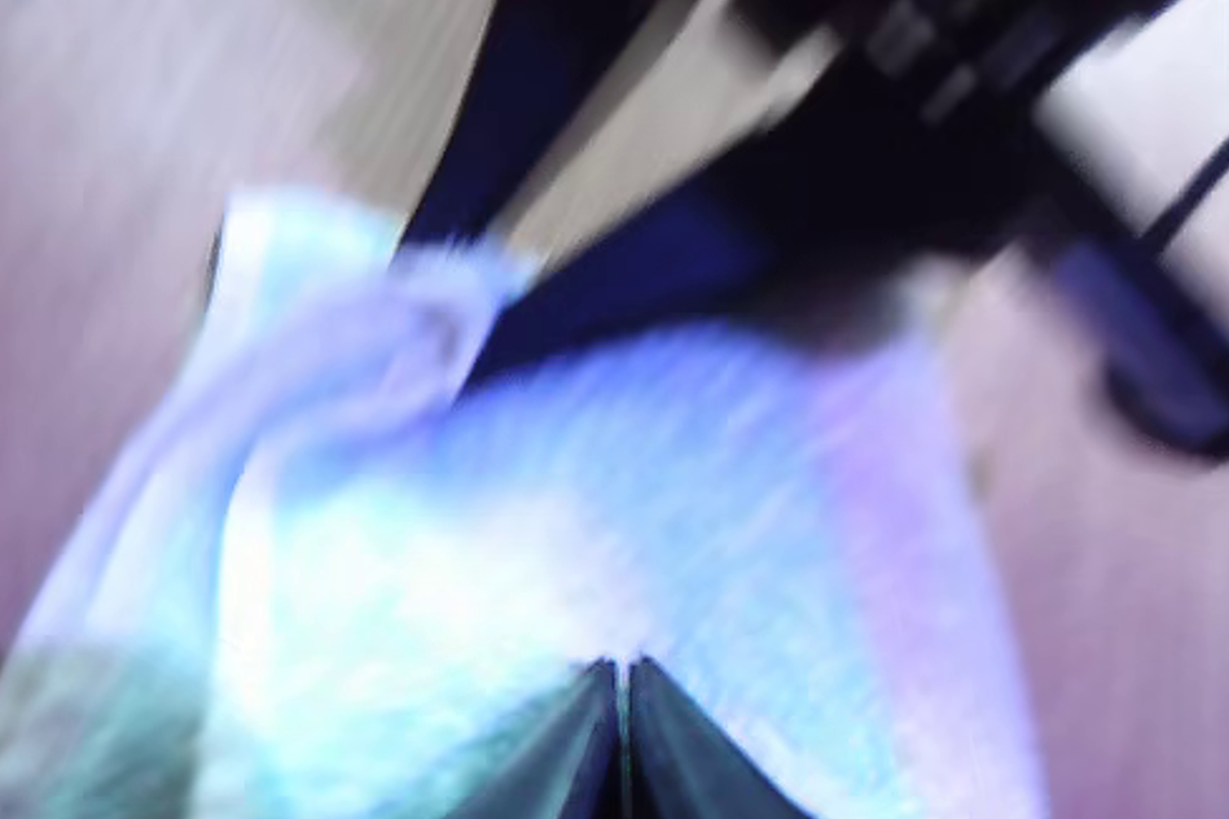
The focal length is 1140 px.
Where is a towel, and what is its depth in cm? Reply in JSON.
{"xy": [328, 585], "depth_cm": 15.3}
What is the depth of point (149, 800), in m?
0.137
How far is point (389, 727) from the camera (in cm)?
14.7
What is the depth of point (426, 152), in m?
0.213
